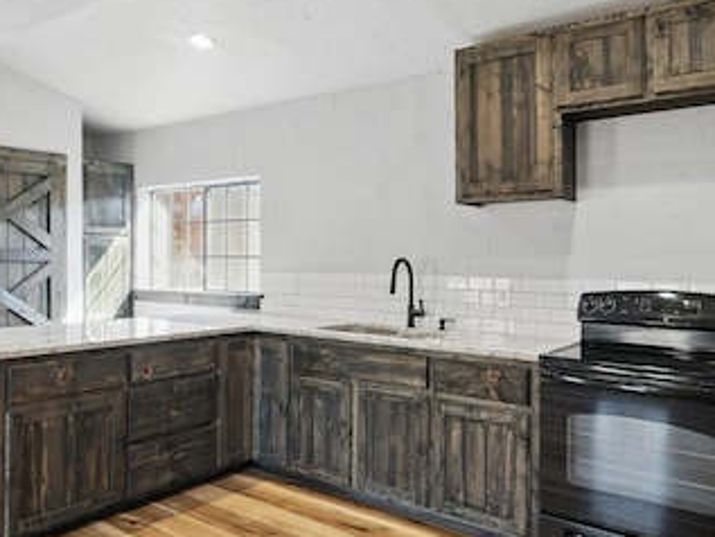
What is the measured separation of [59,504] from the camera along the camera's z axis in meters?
3.08

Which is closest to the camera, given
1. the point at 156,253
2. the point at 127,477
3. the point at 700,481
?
the point at 700,481

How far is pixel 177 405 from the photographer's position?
3.66m

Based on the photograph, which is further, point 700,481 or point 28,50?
point 28,50

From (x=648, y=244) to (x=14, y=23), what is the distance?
10.6 ft

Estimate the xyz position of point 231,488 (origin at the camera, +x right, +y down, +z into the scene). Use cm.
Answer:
(-72, 124, 388)

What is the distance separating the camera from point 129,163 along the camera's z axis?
5949 millimetres

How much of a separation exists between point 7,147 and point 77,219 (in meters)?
0.78

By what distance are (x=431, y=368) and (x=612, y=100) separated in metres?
1.48

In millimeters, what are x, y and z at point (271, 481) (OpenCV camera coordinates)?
(-512, 1237, 4028)

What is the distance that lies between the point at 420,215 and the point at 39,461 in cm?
252

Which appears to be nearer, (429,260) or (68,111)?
(429,260)

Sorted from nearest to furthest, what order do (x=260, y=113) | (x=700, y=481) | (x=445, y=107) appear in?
(x=700, y=481) < (x=445, y=107) < (x=260, y=113)

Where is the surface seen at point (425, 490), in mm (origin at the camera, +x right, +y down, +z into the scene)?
(311, 1073, 3442)

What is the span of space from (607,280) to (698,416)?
1.01 m

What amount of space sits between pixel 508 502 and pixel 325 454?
1042 mm

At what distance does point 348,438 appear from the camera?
371 centimetres

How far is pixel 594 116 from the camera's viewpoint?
355 centimetres

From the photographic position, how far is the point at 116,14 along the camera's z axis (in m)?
4.09

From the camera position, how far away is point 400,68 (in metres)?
4.24

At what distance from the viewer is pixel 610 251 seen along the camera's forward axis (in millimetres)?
3622

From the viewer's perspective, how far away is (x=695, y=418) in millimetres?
2741

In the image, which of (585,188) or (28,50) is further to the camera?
(28,50)
